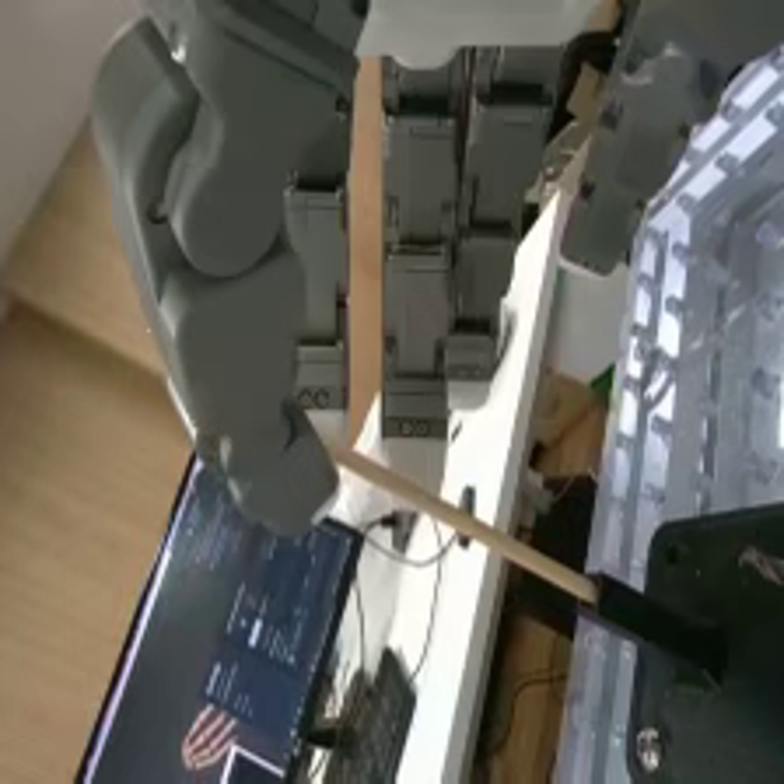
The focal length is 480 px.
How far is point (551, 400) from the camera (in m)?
2.336
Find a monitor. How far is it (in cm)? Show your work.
Position in the image: (239, 631)
Endpoints: (135, 619), (316, 684)
Size in the image = √((316 - 135)² + (684 - 619)²) = 192 px
Actual size ≈ 31.5 cm
Depth = focal length · actual size / size in the image = 480 · 31.5 / 192 = 78.8 cm
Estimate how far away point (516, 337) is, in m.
0.658
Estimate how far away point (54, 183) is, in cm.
244.2
